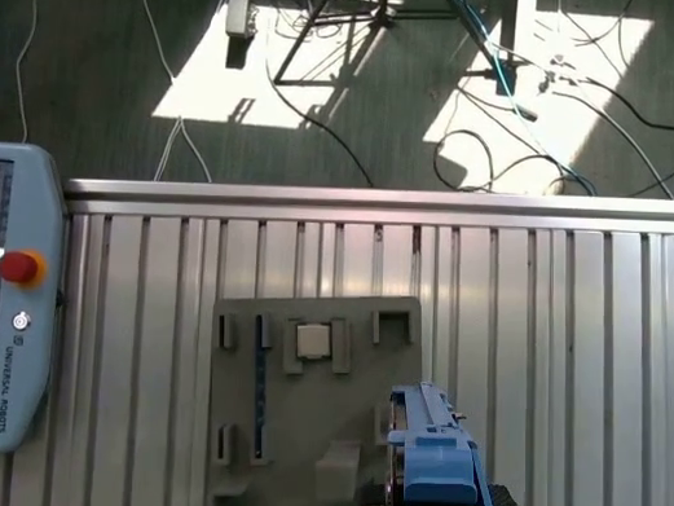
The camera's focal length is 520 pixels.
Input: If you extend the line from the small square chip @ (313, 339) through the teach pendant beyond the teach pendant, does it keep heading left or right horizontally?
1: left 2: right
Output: 1
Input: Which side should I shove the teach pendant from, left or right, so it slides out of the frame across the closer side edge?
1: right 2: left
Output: 1
